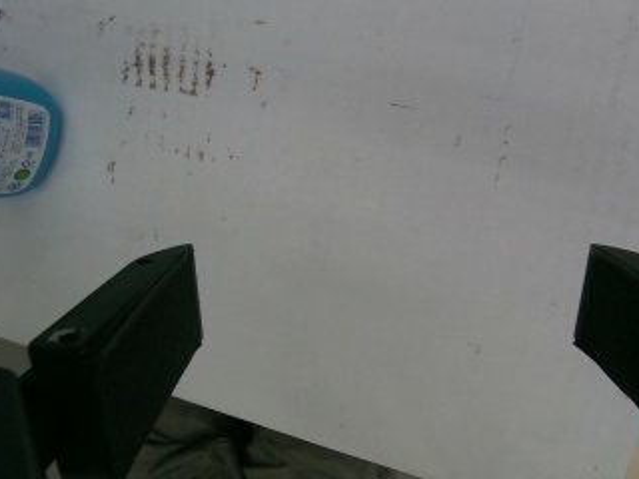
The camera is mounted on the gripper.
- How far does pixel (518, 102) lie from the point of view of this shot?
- It's roughly 23.9 cm from the lens.
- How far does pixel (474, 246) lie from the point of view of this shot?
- It's roughly 25.7 cm from the lens.
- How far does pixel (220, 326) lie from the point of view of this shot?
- It's roughly 31.7 cm from the lens.
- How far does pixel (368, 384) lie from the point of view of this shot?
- It's roughly 28.9 cm from the lens.
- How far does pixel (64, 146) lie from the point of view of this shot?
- It's roughly 33.6 cm from the lens.
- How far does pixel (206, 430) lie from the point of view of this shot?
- It's roughly 49.7 cm from the lens.
